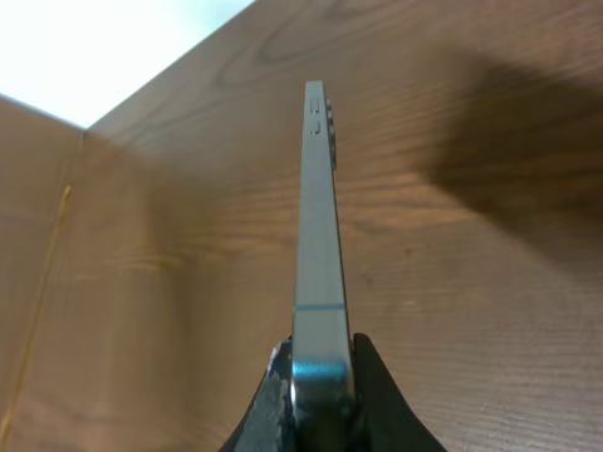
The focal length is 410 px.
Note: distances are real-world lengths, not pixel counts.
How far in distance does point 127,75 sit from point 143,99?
4.7cm

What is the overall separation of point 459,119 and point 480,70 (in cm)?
3.7

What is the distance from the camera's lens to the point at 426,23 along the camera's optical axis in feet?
1.059

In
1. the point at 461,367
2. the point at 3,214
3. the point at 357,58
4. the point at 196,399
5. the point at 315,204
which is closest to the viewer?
the point at 315,204

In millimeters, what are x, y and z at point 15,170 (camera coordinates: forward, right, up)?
(784, -543, 106)

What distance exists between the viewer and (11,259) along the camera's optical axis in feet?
2.502

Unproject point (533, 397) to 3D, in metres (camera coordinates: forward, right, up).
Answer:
(0.209, 0.122, -0.090)

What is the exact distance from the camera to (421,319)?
0.262 meters

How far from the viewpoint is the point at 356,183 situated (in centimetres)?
32.9

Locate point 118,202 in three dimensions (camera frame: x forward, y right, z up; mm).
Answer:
(659, -292, 37)

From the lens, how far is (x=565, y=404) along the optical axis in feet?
0.651

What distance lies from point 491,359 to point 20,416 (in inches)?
31.57

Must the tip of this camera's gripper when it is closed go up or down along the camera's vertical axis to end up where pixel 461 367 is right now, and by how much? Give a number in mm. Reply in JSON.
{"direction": "down", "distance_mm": 49}

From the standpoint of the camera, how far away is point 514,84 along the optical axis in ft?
0.852

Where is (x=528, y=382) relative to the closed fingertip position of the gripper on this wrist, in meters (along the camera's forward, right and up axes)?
(0.117, 0.118, -0.049)

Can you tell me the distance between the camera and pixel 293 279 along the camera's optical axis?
0.350 metres

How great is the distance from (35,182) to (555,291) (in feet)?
2.921

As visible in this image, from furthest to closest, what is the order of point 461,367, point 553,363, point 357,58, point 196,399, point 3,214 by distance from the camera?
1. point 3,214
2. point 196,399
3. point 357,58
4. point 461,367
5. point 553,363

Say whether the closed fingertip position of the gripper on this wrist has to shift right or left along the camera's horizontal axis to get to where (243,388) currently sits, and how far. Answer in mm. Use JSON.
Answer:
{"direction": "left", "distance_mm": 53}

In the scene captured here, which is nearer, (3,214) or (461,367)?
(461,367)

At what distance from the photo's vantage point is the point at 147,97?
691 mm

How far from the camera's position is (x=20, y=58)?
680mm

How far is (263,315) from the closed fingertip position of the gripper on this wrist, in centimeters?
27.4

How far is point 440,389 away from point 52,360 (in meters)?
0.672

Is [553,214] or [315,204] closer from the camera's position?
[315,204]

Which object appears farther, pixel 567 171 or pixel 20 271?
pixel 20 271
